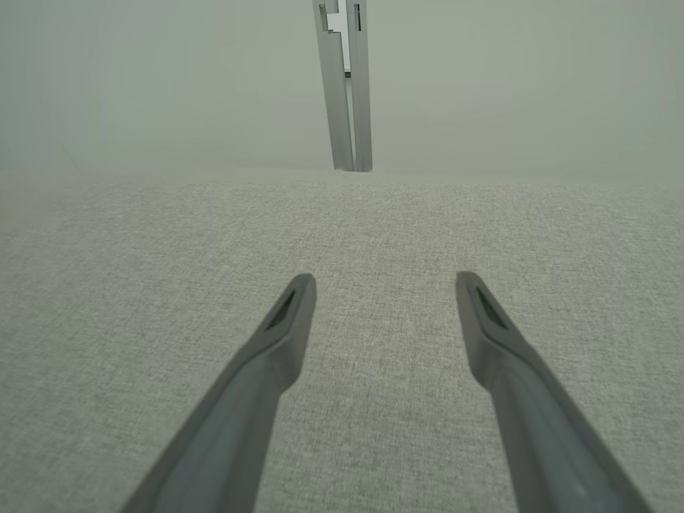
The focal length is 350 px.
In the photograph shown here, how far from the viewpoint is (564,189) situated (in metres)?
0.286

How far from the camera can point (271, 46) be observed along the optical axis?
0.577 m

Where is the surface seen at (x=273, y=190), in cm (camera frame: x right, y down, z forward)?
(-6.0, -5.9, 32.1)

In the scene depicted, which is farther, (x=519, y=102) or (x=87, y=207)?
(x=519, y=102)

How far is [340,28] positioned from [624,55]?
412 mm

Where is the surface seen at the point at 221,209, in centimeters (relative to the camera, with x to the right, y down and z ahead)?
(-9.6, -3.8, 29.5)

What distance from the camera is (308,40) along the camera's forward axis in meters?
0.557

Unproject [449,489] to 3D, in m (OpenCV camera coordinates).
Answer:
(0.037, 0.081, 0.119)

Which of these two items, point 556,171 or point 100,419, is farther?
point 556,171

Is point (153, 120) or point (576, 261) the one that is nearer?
point (576, 261)

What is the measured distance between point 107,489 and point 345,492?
8.8 cm

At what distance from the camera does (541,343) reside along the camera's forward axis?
15.9 cm

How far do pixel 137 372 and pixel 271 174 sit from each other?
9.26 inches

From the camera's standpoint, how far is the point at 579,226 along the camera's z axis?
0.234 metres

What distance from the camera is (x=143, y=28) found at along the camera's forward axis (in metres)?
0.613

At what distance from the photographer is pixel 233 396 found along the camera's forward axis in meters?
0.070

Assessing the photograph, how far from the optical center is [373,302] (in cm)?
19.1

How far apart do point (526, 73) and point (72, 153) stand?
0.929m

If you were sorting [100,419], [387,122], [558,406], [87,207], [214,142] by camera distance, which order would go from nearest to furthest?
[558,406]
[100,419]
[87,207]
[387,122]
[214,142]

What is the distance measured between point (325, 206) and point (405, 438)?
19.2 cm

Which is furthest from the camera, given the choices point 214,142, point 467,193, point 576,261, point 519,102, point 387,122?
point 214,142

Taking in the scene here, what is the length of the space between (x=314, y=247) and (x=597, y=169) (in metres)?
0.558

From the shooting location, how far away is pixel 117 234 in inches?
10.84
